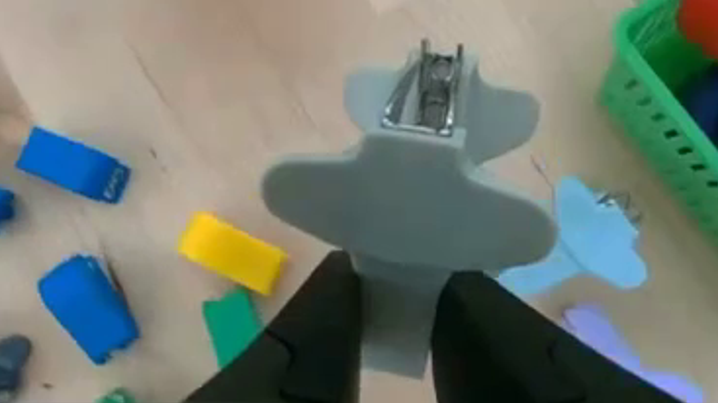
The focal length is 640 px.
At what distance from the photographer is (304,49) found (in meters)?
0.26

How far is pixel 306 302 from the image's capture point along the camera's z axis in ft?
0.28

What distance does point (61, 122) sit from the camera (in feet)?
0.82

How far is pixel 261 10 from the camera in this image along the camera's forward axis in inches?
10.16

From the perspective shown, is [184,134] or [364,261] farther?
[184,134]

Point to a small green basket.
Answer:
(695, 177)

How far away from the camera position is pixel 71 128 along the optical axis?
0.821 feet

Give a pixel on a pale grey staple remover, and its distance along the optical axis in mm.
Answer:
(405, 212), 86 mm

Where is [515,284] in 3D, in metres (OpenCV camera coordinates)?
(0.056, 0.029, 0.229)

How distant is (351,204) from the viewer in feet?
0.28

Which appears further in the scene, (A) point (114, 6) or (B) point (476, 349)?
(A) point (114, 6)

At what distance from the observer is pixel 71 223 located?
0.25 meters

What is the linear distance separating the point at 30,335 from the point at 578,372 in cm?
23.1

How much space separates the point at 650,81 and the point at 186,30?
6.89 inches

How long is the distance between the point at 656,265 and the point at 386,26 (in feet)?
0.47

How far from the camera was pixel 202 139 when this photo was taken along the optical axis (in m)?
0.25

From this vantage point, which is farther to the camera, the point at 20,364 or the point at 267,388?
the point at 20,364

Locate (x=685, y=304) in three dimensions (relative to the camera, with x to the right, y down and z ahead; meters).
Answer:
(0.126, 0.039, 0.249)
